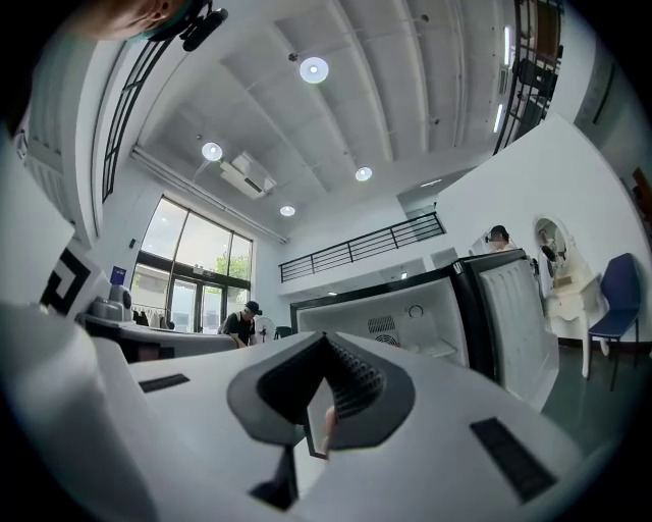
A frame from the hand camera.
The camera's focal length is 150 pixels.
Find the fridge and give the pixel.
<408, 316>

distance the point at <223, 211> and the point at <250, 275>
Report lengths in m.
~2.22 metres

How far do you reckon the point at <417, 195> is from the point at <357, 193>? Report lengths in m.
About 2.10 metres apart.

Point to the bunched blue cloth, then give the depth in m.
The camera can't see the bunched blue cloth from here.

